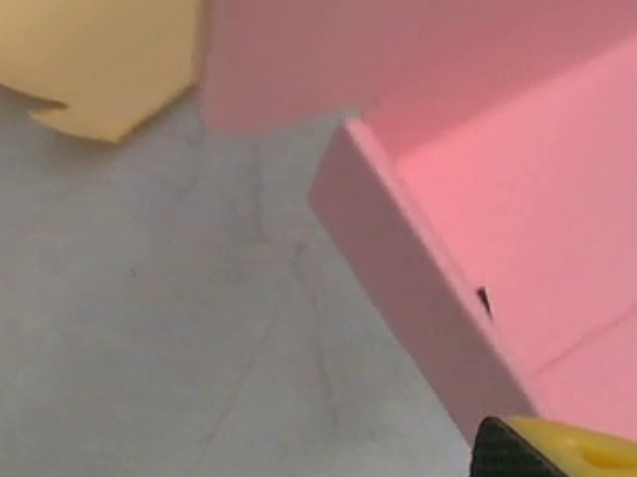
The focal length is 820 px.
1. Quick one: how much further out is the point at [223, 361] than the point at [264, 30]? In millimetres, please.
242 mm
2. Quick one: how much further out is the point at [196, 357] than the point at [341, 227]? In millimetres, please.
179 mm
3. Quick one: how much further out is the point at [46, 310] than the point at [482, 144]? In millimetres, please.
159 mm
4. What's the z-distance of the point at [262, 67] from the camera? In millimetres, please.
103 mm
5. how far is it the point at [223, 361] to the point at [482, 144]
In millimetres, please.
187 mm
